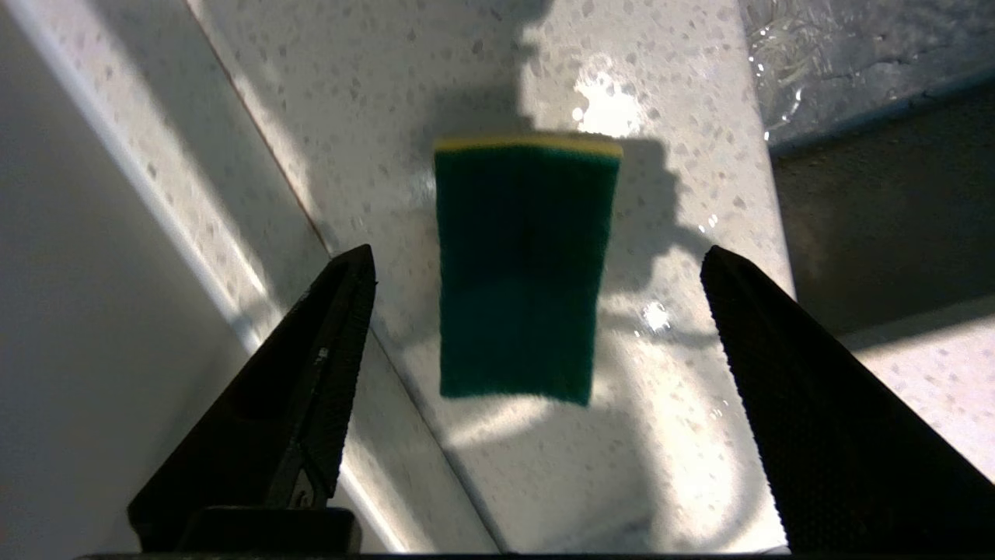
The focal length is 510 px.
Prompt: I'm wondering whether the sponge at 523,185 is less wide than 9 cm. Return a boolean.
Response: true

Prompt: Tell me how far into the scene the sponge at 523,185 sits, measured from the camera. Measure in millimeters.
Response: Around 166 mm.

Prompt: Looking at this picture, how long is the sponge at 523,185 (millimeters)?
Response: It measures roughly 95 mm.

